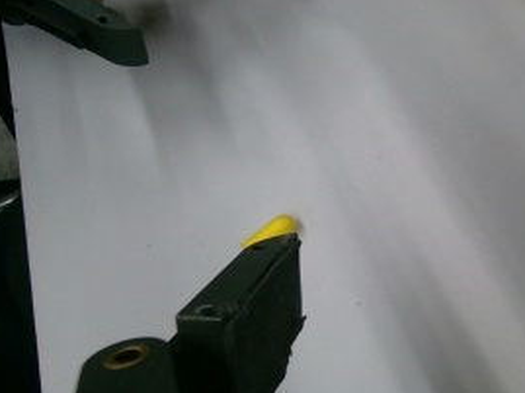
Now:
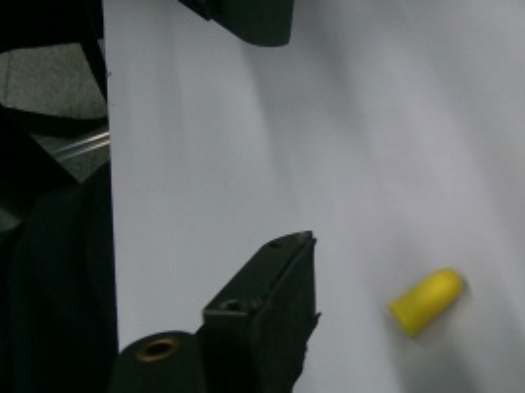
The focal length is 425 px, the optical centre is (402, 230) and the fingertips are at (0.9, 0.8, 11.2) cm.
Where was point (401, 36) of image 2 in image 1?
[257, 58]
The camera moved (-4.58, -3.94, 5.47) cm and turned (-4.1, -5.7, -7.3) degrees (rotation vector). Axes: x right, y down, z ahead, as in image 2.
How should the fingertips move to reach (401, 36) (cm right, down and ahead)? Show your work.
In image 1: (257, 58)
Lens distortion: small
Without the rotation = (257, 58) rotated by (4.1, 5.7, 7.3) degrees = (324, 12)
Parallax in x = 324 - 401 = -77 px
Pixels from centre = 324 - 402 = -78 px
Depth = (focal length · move right - pixels from centre · move ahead) / parallax = (425 · (-4.58) - (-78) · 5.47) / (-77) = (-1946.5 - (-426.66)) / (-77) = -1519.84 / (-77) = 19.7 cm
Right of the camera = (x - centre x) · depth / focal length = (401 - 402) · 19.7 / 425 = 0.0 cm
Down from the camera = (y - centre y) · depth / focal length = (36 - 230) · 19.7 / 425 = -9.0 cm
From the fingertips = (right, down, depth) - fingertips = (0.0, -9.0, 19.7) - (0.9, 0.8, 11.2) = (-0.9, -9.8, 8.5) cm
Between the fingers? no
